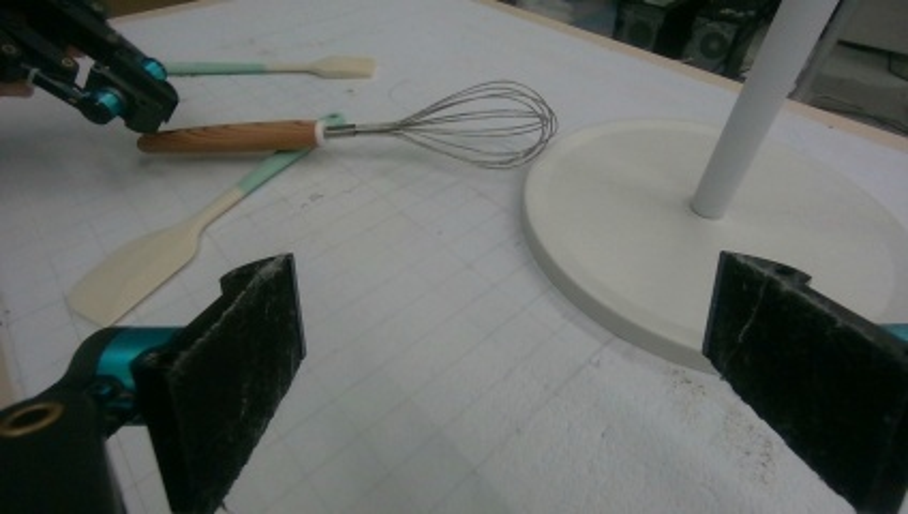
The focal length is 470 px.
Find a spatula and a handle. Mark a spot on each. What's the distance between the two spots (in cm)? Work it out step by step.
Spatula: pixel (138, 268), depth ≈ 24.1 cm
Handle: pixel (266, 135), depth ≈ 29.7 cm
Offset in the image plane ≈ 9.5 cm
Depth offset = 29.7 - 24.1 = 5.6 cm
Total distance = √(offset in the image plane² + depth offset²) = √(9.5² + 5.6²) = 11.0 cm
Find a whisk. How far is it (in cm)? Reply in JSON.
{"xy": [489, 125], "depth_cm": 35.3}
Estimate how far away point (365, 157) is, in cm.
32.1
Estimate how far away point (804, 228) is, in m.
0.250
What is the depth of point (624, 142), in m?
0.315
